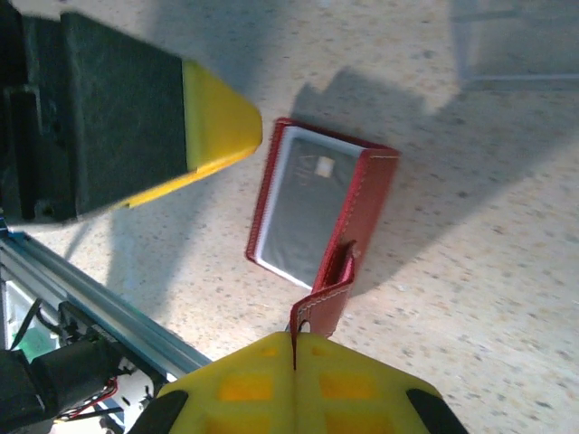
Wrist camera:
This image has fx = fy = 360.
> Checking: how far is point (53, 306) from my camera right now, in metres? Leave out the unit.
0.48
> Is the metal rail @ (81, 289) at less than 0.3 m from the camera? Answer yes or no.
no
